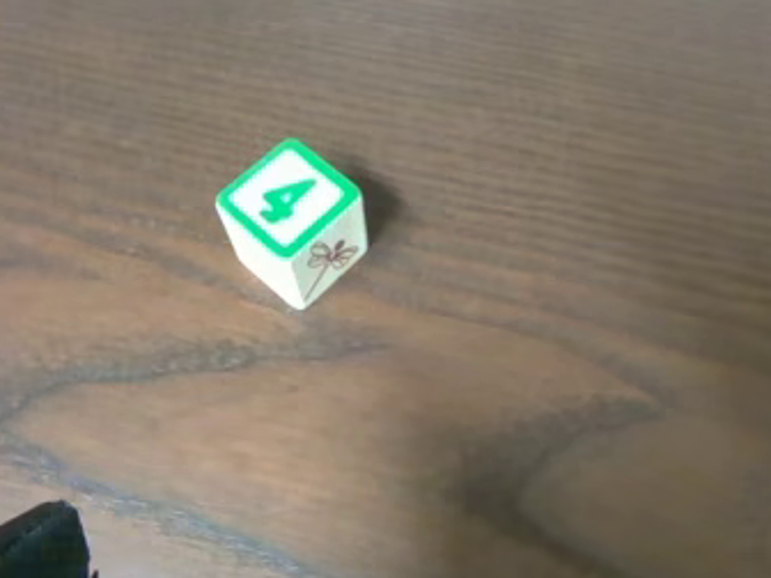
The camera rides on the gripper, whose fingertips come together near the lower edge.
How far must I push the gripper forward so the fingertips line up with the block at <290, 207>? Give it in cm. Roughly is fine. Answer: It's 12 cm.
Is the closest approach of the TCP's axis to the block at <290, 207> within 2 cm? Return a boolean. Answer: false
